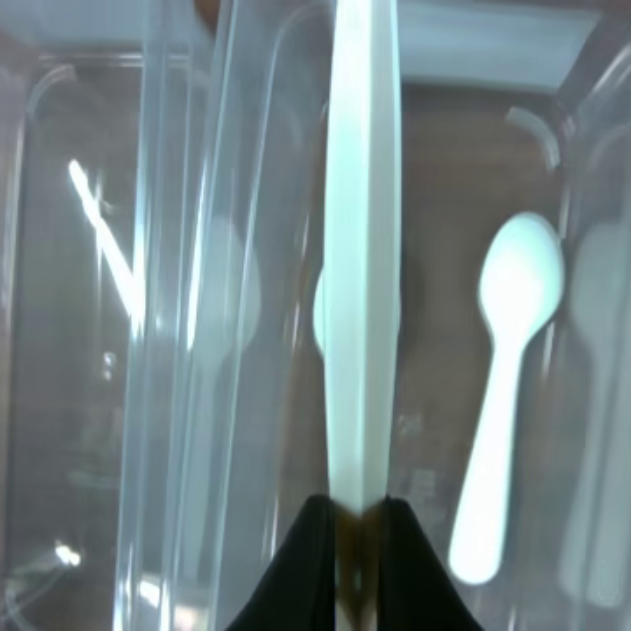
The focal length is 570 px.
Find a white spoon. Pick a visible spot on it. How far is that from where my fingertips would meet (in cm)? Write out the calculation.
Where the fingertips would meet: pixel (354, 522), depth ≈ 9.5 cm
White spoon: pixel (523, 269), depth ≈ 23.3 cm
Ahead = object depth - fingertip depth = 23.3 - 9.5 = 13.8 cm
Right of the fingertips ≈ 6.9 cm
Down from the fingertips ≈ -5.3 cm
Distance = √(ahead² + right² + down²) = √(13.8² + 6.9² + (-5.3)²) = 16.3 cm
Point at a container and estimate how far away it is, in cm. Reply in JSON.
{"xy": [558, 88], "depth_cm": 24.2}
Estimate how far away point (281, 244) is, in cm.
25.8
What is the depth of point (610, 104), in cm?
24.0
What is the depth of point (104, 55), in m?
0.27
